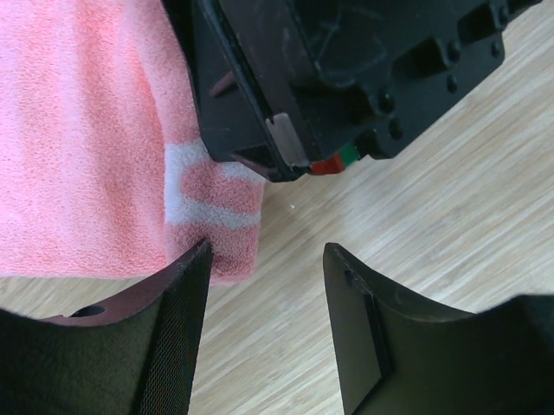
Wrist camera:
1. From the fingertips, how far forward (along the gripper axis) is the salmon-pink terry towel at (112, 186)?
2.4 centimeters
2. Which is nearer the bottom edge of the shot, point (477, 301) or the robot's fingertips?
point (477, 301)
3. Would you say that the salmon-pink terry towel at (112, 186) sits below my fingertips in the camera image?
no
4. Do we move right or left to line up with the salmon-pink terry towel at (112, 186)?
left
